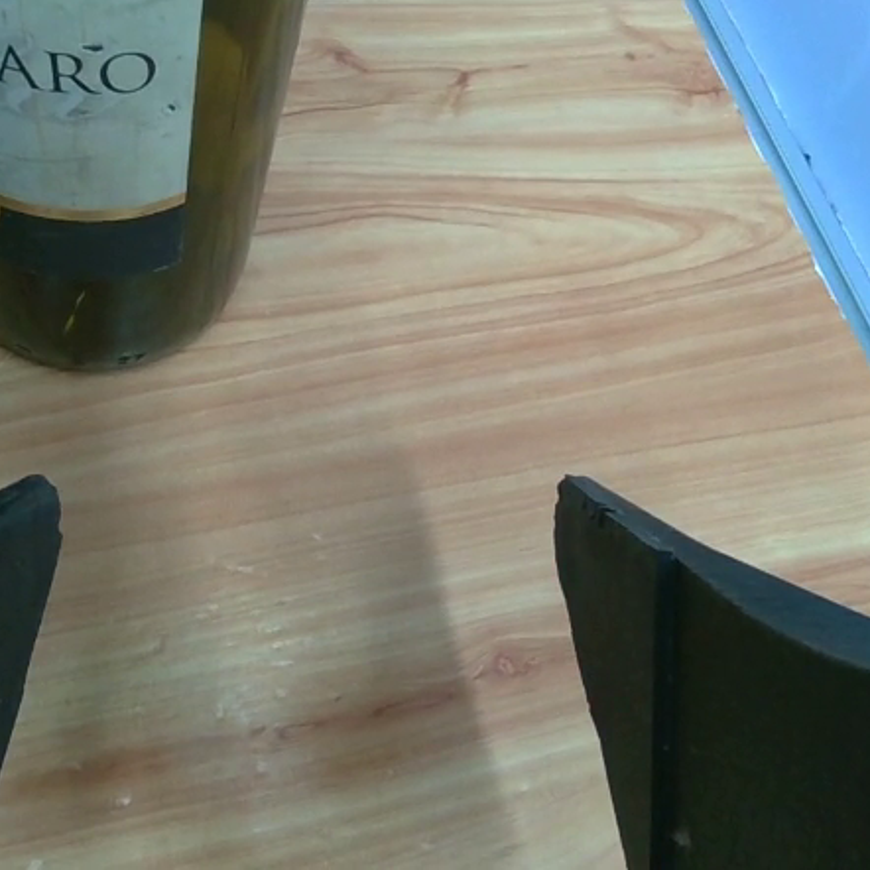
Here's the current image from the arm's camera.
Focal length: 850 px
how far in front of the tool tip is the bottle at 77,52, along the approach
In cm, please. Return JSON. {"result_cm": 2.1}
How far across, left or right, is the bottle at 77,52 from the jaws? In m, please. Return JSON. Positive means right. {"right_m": -0.028}
